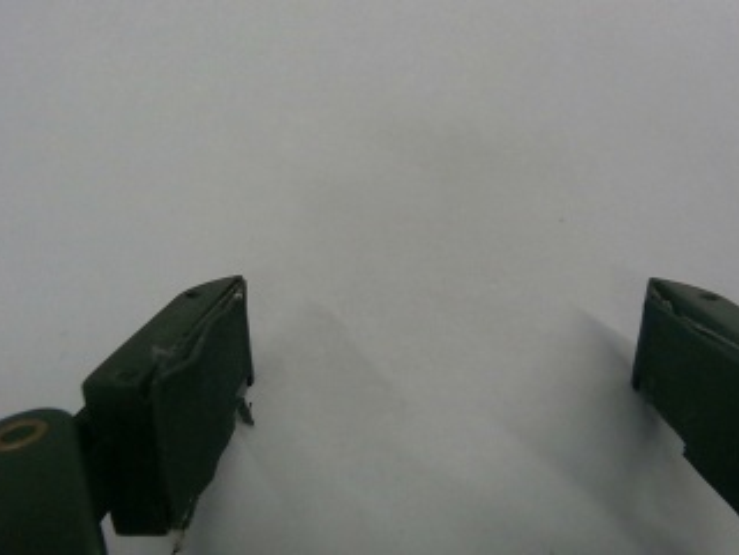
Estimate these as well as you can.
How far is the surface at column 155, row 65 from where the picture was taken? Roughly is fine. 6 in.
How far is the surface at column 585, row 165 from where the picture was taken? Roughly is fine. 5 in.
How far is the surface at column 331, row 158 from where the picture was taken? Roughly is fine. 5 in.
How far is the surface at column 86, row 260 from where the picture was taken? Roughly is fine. 5 in.
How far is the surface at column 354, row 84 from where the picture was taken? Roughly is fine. 6 in.
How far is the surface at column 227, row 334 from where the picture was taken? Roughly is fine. 3 in.
